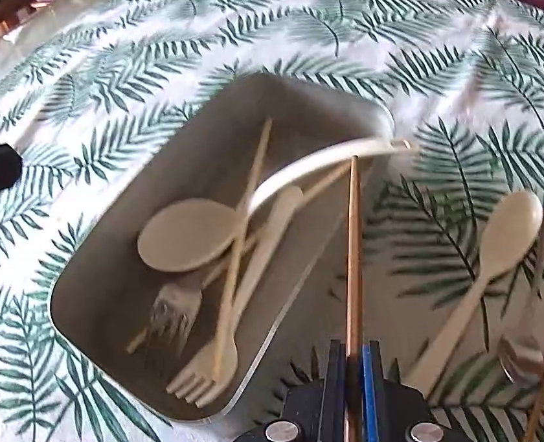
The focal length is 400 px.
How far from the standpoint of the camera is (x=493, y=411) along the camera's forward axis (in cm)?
16.8

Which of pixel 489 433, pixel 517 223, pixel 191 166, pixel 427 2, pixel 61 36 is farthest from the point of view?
pixel 61 36

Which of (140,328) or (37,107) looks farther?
(37,107)

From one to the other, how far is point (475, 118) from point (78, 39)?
53.9 cm

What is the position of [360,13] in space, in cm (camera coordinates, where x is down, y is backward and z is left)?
(-24.5, -41.5, -9.2)

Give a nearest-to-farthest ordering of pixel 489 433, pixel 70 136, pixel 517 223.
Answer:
pixel 489 433, pixel 517 223, pixel 70 136

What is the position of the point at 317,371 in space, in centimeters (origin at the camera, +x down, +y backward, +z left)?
(7.9, -20.0, -2.2)

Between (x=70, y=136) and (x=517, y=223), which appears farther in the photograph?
(x=70, y=136)

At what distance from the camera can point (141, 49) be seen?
16.95 inches

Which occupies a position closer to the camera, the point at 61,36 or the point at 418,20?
the point at 418,20

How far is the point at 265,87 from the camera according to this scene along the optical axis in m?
0.270

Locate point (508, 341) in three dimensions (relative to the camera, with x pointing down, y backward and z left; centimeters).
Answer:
(6.7, -18.8, -13.1)

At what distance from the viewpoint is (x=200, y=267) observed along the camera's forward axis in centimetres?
23.8

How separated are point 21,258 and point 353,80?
0.318 meters

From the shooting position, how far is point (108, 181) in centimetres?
30.6

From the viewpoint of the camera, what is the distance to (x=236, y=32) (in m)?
0.418

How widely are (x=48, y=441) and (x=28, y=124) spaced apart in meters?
0.338

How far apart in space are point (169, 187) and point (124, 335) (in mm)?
95

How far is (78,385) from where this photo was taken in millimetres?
213

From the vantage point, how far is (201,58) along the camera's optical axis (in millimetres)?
394

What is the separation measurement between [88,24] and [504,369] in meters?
0.674

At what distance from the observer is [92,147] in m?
0.335

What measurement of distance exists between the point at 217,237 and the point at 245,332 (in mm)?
60
